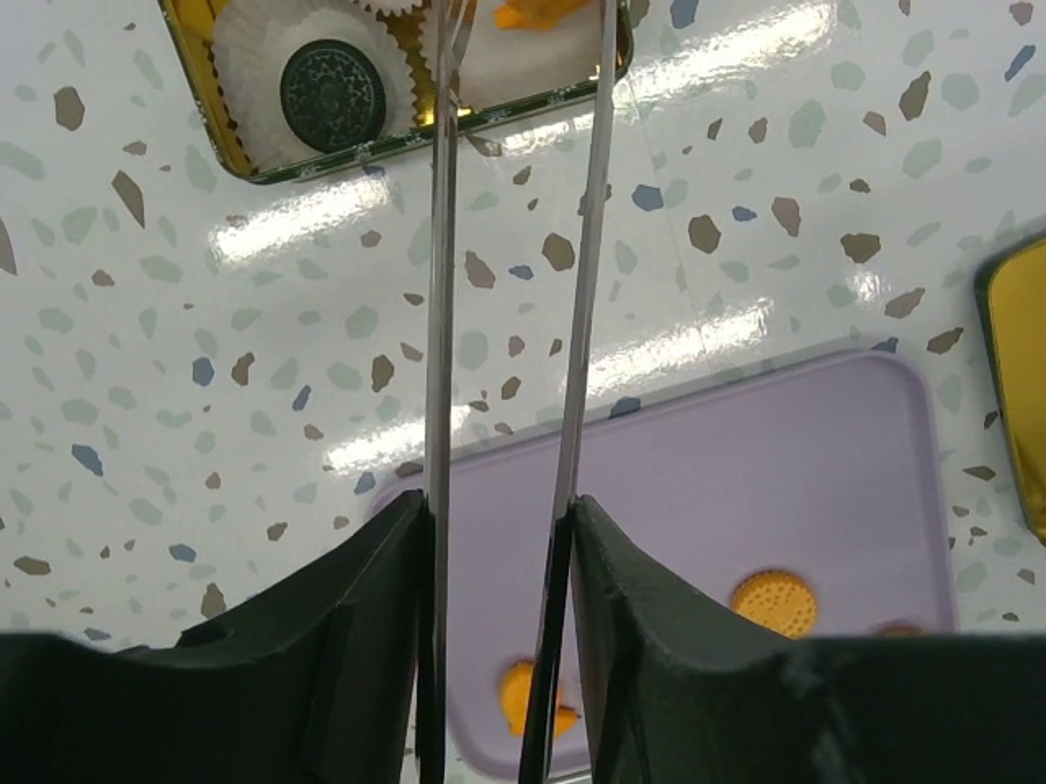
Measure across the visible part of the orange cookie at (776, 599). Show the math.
Actual size ≈ 4.7 cm
Edge pixels: (741, 583), (816, 617)
Size in the image = √((816 - 741)² + (617 - 583)²) = 82 px
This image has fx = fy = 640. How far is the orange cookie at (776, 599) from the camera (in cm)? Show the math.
Depth = focal length · actual size / size in the image = 640 · 4.7 / 82 = 36.7 cm
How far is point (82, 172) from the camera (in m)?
0.305
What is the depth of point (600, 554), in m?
0.102
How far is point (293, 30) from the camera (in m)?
0.276
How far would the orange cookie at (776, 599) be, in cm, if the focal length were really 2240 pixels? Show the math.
Depth = focal length · actual size / size in the image = 2240 · 4.7 / 82 = 128.4 cm
